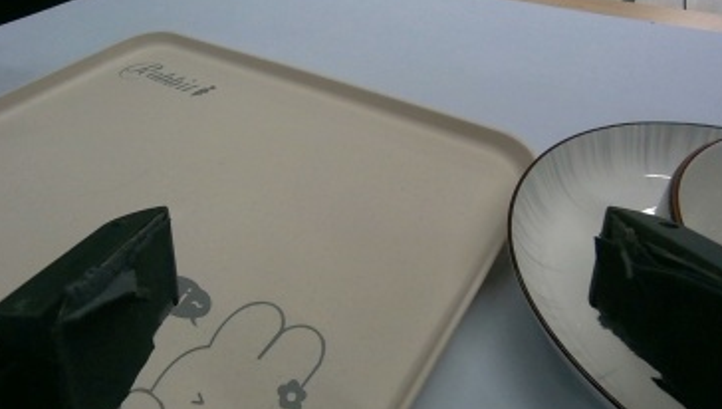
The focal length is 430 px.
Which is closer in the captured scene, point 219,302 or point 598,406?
point 598,406

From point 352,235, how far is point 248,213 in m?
0.060

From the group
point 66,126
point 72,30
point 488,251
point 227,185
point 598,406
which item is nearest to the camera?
point 598,406

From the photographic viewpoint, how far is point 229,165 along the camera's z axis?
0.266 meters

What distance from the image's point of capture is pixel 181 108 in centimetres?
31.7

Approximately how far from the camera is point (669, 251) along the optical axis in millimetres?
75

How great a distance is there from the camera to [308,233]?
8.86 inches

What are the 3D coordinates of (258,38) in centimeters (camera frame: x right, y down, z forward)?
(-9.8, -15.8, 40.3)

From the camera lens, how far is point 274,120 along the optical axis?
0.300 meters

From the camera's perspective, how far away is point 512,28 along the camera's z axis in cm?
39.3

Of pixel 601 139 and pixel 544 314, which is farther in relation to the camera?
pixel 601 139

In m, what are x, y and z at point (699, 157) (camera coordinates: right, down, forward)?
(0.114, -0.016, 0.148)

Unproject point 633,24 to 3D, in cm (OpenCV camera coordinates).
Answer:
(24.2, -16.0, 38.7)

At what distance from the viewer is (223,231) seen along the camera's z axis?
0.749 ft

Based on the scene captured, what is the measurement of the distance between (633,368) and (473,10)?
1.199 feet

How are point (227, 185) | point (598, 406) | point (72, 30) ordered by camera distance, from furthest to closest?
point (72, 30) → point (227, 185) → point (598, 406)

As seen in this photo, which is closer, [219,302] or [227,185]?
[219,302]

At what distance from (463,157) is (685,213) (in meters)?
0.134

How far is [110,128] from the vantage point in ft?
0.995

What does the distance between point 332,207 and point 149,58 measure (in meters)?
0.261

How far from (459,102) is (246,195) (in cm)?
16.5

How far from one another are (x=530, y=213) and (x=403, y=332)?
0.266 ft

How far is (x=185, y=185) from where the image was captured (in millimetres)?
255
